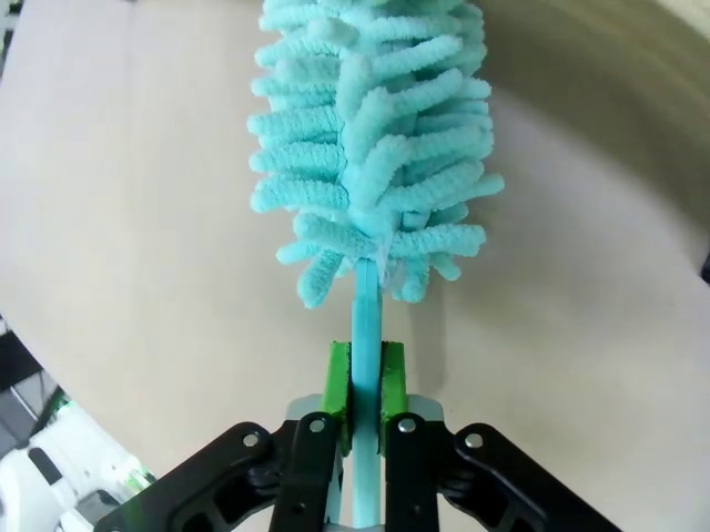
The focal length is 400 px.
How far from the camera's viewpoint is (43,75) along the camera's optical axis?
25.2 centimetres

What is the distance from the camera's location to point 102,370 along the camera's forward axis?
0.311 metres

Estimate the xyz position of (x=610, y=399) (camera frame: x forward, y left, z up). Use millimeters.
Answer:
(183, -142, -70)

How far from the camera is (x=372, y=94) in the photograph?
94 millimetres

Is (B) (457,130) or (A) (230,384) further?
(A) (230,384)

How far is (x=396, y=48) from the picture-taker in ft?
0.320

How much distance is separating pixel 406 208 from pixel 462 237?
0.019 meters

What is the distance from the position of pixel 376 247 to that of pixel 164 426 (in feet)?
0.948

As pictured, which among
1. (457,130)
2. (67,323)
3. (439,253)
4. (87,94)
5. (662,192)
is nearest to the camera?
(457,130)

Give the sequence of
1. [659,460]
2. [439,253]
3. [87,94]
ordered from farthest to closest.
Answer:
[87,94] → [659,460] → [439,253]

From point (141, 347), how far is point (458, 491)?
0.272 m

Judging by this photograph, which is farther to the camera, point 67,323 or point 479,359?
point 67,323

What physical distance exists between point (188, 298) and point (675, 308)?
0.291m

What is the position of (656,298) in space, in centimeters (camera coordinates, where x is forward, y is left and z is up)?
(16.3, -15.3, -1.3)

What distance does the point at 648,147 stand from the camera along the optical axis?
147 mm

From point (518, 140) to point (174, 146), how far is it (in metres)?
0.197

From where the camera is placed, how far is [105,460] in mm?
441

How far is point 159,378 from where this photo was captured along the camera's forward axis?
28.4 centimetres

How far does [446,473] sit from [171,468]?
1.062ft

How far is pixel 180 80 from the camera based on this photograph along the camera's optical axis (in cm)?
21.1

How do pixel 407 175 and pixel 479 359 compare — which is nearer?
pixel 407 175

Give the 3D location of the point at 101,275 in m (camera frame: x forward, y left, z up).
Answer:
(0.277, 0.202, -0.002)

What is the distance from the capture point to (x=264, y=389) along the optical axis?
0.822ft
